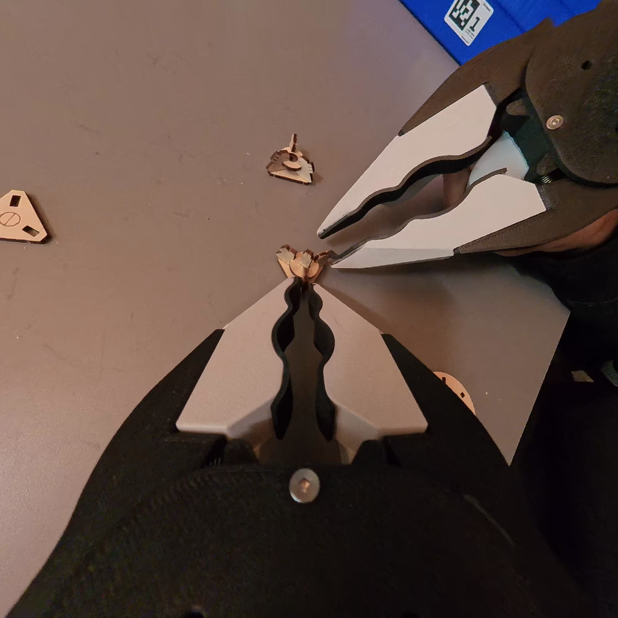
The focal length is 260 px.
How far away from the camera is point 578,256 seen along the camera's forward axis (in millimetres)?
189

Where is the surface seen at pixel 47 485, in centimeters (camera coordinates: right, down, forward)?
(-10.5, 7.1, 10.4)

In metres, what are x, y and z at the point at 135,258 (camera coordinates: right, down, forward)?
(-0.092, -0.027, 0.138)

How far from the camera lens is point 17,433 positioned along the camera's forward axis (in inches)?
4.15

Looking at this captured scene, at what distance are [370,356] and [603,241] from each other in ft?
0.677

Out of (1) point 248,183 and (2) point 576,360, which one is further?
(2) point 576,360

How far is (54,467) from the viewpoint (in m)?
0.106

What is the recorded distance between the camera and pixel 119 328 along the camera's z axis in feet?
0.416

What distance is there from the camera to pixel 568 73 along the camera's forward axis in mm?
109

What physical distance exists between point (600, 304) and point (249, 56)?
1.123 ft

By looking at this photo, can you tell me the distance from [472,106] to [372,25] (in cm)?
24.5

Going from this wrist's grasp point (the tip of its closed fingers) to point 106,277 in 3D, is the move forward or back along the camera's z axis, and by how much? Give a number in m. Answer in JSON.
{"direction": "back", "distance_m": 0.022}

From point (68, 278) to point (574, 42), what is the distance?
9.73 inches

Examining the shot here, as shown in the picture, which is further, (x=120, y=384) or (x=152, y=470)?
(x=120, y=384)

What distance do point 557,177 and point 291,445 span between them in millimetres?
183

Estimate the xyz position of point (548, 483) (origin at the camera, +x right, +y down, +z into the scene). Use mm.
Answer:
(159, 116, 172)

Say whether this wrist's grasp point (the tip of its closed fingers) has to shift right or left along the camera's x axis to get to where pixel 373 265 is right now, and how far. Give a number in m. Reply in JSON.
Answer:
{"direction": "right", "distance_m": 0.037}

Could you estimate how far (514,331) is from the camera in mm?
208

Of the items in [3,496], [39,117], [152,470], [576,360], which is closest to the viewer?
[152,470]

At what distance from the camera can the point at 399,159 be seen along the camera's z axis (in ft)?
0.435

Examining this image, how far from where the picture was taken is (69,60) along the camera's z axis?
156 millimetres

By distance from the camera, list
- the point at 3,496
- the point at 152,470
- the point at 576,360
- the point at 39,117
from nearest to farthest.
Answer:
the point at 152,470, the point at 3,496, the point at 39,117, the point at 576,360

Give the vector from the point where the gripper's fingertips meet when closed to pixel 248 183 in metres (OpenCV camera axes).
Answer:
(-0.040, -0.069, 0.019)

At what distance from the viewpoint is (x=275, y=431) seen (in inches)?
2.89

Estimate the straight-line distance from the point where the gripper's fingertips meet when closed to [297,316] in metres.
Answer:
0.020

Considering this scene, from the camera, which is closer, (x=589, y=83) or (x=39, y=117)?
(x=589, y=83)

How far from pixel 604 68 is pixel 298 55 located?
20.9 centimetres
